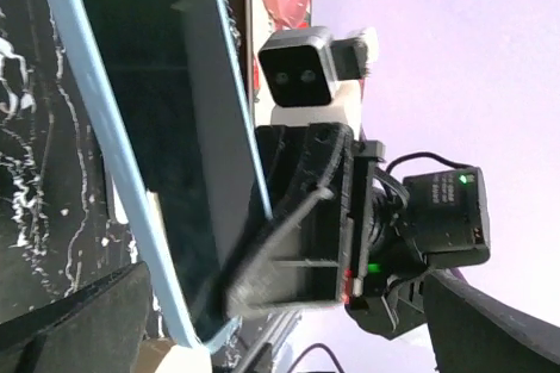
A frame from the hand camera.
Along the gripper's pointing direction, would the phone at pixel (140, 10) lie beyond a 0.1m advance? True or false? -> false
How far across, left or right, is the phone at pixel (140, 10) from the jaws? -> left 0.050m
